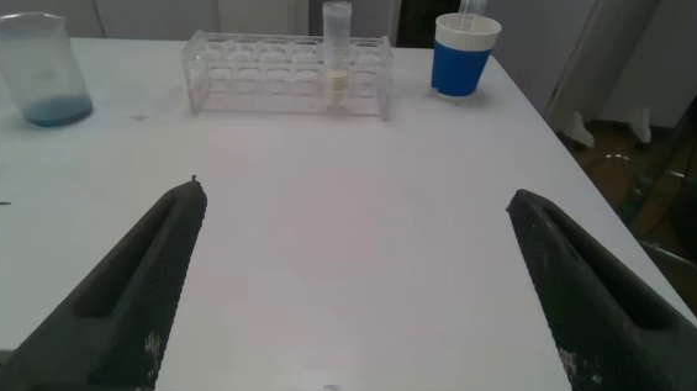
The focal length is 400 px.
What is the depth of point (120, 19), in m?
1.33
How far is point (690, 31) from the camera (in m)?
1.54
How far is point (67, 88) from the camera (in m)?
0.44
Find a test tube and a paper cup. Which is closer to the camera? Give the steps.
Test tube: pixel (339, 20), depth: about 43.1 cm
Paper cup: pixel (463, 47), depth: about 47.5 cm
Depths: 43.1 < 47.5
Answer: test tube
